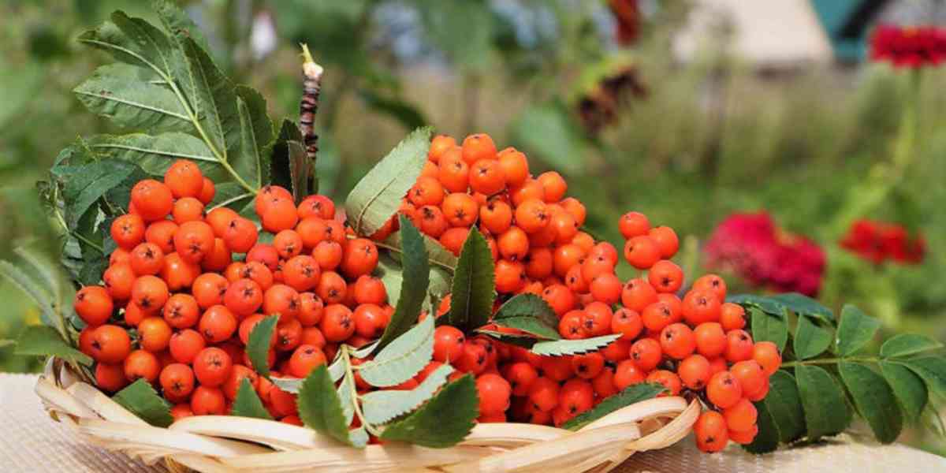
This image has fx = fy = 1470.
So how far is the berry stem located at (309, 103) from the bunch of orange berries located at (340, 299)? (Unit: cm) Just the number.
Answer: 6.0
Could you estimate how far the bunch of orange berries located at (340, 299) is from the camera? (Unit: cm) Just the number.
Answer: 36.5
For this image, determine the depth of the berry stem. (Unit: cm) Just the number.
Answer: 39.5
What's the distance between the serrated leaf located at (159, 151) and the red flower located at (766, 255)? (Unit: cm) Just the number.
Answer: 45.8
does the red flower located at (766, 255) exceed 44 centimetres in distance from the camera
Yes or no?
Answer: yes
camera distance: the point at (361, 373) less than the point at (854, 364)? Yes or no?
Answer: yes
